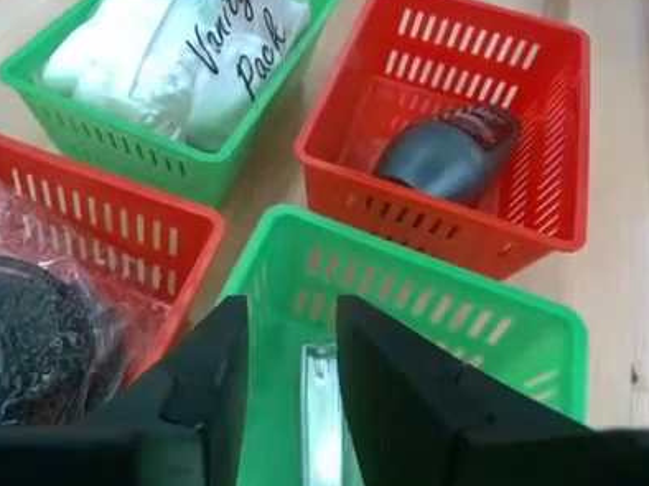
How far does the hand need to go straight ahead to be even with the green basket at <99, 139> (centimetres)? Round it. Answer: 14
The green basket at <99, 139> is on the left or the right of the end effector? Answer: left
